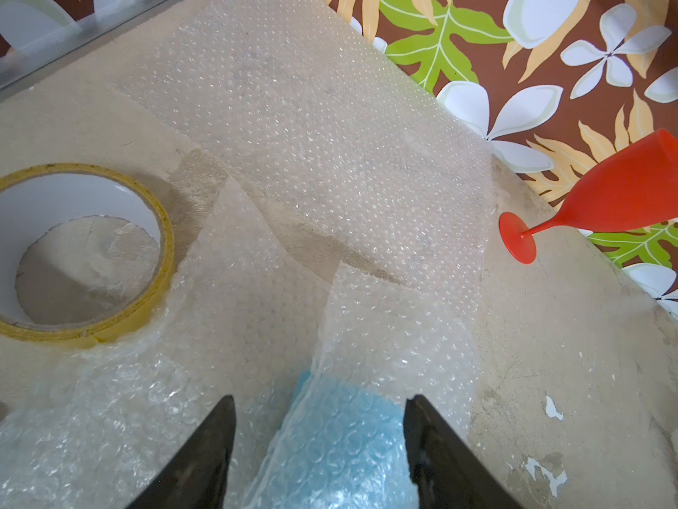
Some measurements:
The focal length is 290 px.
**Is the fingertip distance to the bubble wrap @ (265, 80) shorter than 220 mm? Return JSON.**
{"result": false}

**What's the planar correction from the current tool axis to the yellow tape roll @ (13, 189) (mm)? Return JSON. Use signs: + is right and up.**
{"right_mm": -152, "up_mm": 50}

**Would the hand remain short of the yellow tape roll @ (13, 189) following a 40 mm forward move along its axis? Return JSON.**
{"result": true}

